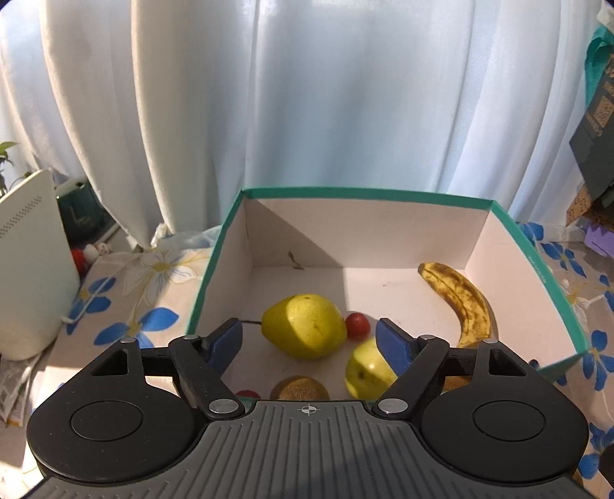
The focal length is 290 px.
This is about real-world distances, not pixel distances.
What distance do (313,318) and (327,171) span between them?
0.266 meters

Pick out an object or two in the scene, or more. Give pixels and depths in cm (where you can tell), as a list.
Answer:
- brown fruit (302,388)
- box (537,268): 20.4 cm

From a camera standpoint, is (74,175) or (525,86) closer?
(525,86)

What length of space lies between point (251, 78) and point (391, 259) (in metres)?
0.280

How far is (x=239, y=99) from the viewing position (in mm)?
330

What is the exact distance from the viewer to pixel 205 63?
28.7 centimetres

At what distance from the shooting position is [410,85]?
332 mm

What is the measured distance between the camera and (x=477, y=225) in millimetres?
299

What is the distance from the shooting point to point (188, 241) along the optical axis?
1.266 ft

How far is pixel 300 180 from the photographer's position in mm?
422

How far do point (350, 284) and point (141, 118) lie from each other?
0.325 m

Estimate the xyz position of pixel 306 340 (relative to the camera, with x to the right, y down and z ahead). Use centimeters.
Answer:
(-0.1, 6.7, 21.3)

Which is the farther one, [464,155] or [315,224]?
[464,155]

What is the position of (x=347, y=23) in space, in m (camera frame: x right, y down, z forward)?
(0.049, -0.284, 0.267)

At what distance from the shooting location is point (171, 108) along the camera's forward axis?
299 millimetres

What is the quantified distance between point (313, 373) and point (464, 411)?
0.203 m

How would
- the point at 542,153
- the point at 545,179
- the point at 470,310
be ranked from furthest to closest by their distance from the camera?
the point at 545,179 → the point at 542,153 → the point at 470,310

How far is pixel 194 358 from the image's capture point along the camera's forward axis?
8.3 cm
